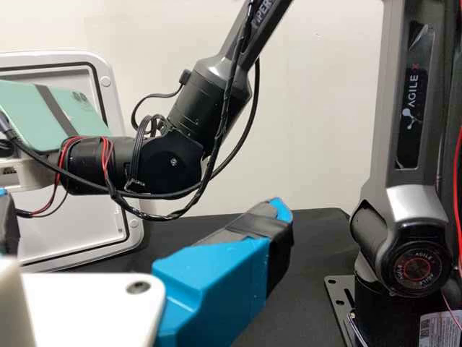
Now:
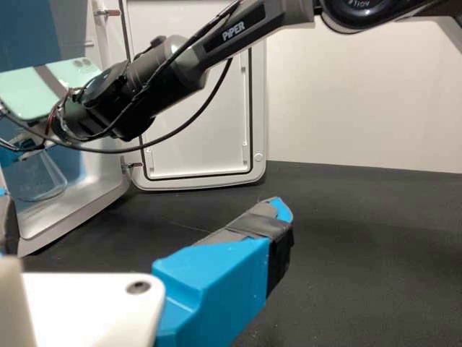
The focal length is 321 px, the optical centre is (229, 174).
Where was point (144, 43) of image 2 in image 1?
out of view
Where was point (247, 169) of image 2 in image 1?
[124, 237]
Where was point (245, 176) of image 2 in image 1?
[125, 244]
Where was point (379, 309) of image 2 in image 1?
out of view
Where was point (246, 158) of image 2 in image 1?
[121, 226]
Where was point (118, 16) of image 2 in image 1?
out of view
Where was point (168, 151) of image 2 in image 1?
[27, 233]
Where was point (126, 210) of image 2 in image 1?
out of view
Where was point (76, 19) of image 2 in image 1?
out of view
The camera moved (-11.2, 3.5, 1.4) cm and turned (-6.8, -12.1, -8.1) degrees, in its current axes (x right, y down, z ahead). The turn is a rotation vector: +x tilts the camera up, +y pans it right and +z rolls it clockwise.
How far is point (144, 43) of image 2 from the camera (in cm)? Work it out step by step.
In image 1: out of view, so can't triangulate
Depth by eye ≈ 55.5 cm
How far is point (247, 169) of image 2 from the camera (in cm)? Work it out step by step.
In image 1: (124, 237)
Lens distortion: small
Corrected for the turn = (124, 237) rotated by (6.8, 12.1, 8.1) degrees = (191, 186)
Shift in x = 191 - 247 = -56 px
Pixels from centre = 191 - 229 = -38 px
Depth = (focal length × move right - pixels from centre × move ahead) / shift = (321 × (-11.2) - (-38) × 1.4) / (-56) = (-3595.2 - (-53.2)) / (-56) = -3542 / (-56) = 63.2 cm
